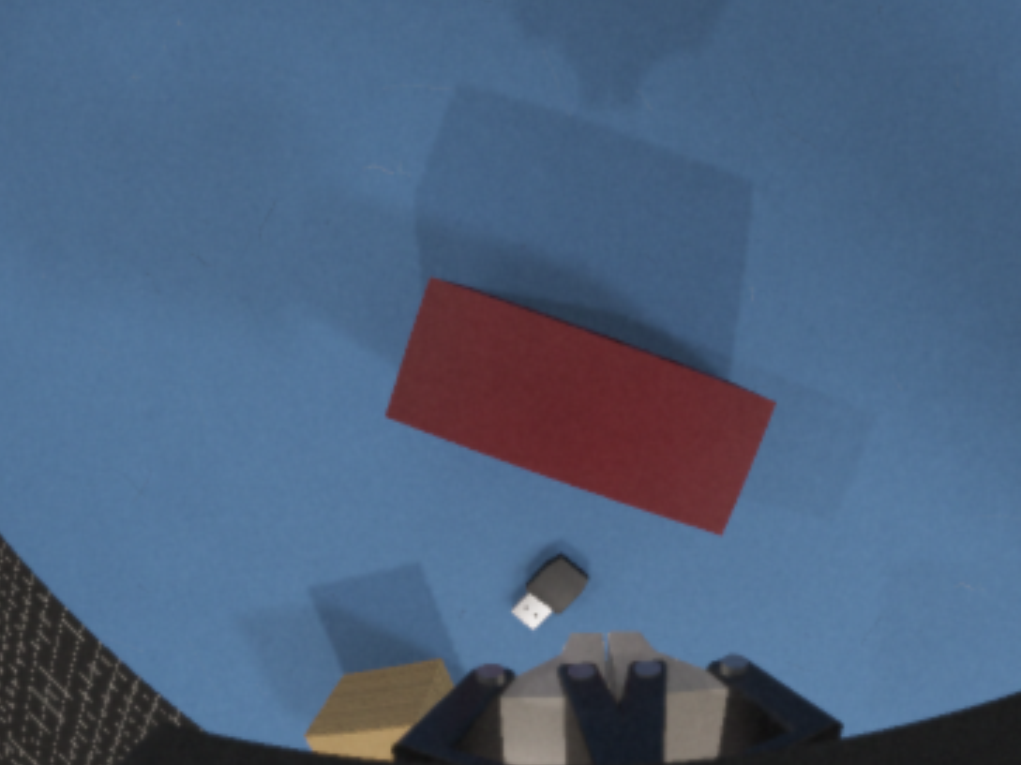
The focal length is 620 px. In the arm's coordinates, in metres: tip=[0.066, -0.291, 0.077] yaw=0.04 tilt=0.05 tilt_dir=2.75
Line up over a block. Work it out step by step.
Block: at (578, 406)
Where the gripper would land: (593, 502)
Gap right in the image ≈ -0.006 m
Gap up in the image ≈ 0.046 m
Image right, in the arm's axes = (cos(yaw), sin(yaw)) = (cos(0.04), sin(0.04)) = (0.999, 0.040)
Image up, in the arm's axes = (-sin(yaw), cos(yaw)) = (-0.040, 0.999)
Move = gap right × image right + gap up × image up = -0.006 × (0.999, 0.040) + 0.046 × (-0.040, 0.999) = (-0.008, 0.046) m
Goal = tip + move = (0.066, -0.291) + (-0.008, 0.046) = (0.058, -0.245) m
Distance to move = √((-0.008)² + 0.046²) = 0.047 m
Already lined up (within 0.02 m)? 0.047 ≥ 0.02, so no
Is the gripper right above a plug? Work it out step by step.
Plug: at (549, 589)
Where the gripper would land: (593, 502)
Gap right in the image ≈ -0.017 m
Gap up in the image ≈ -0.033 m
Image right, in the arm's axes = (cos(yaw), sin(yaw)) = (cos(0.04), sin(0.04)) = (0.999, 0.040)
Image up, in the arm's axes = (-sin(yaw), cos(yaw)) = (-0.040, 0.999)
Move = gap right × image right + gap up × image up = -0.017 × (0.999, 0.040) + (-0.033) × (-0.040, 0.999) = (-0.016, -0.034) m
Goal = tip + move = (0.066, -0.291) + (-0.016, -0.034) = (0.050, -0.325) m
Distance to move = √((-0.016)² + (-0.034)²) = 0.038 m
Lined up (within 0.02 m)? 0.038 ≥ 0.02, so no
